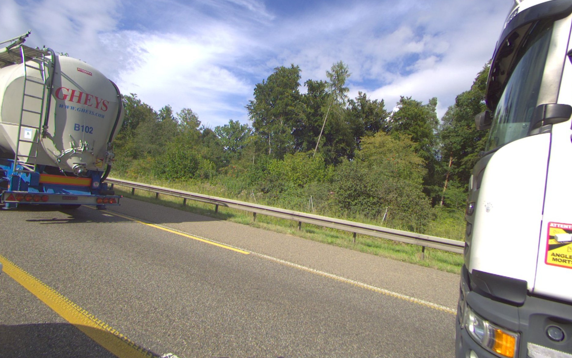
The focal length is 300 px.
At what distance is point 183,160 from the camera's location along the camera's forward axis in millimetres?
25506

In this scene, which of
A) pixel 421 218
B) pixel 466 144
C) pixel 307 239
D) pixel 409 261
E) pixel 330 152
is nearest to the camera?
pixel 409 261

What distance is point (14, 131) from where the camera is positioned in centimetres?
638

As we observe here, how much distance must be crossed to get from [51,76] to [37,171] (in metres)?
1.97

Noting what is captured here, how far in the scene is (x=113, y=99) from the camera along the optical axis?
752 centimetres

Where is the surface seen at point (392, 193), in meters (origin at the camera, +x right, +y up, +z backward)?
(5.62, -0.76, -15.91)

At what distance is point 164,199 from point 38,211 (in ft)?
28.4

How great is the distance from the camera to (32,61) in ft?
21.0

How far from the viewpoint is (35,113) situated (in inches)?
250

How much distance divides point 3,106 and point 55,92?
1028 millimetres

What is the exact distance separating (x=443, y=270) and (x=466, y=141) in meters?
54.8

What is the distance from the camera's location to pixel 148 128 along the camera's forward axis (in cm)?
7786

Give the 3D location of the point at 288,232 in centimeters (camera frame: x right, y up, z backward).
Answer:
(8, -173, -1000)

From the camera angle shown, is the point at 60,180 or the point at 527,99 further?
the point at 60,180

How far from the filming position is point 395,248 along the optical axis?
10067 mm

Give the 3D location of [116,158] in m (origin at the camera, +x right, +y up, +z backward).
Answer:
(-4.55, 0.54, -8.09)

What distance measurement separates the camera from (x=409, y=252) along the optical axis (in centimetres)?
933

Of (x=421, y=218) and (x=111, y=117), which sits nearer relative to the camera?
(x=111, y=117)

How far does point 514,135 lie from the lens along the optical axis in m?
1.97

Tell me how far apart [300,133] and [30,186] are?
184 ft

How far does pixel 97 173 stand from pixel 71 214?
113 centimetres

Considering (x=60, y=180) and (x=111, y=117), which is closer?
(x=60, y=180)

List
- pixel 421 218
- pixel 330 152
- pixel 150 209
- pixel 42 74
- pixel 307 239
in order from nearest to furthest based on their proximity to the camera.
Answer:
pixel 42 74, pixel 307 239, pixel 150 209, pixel 421 218, pixel 330 152
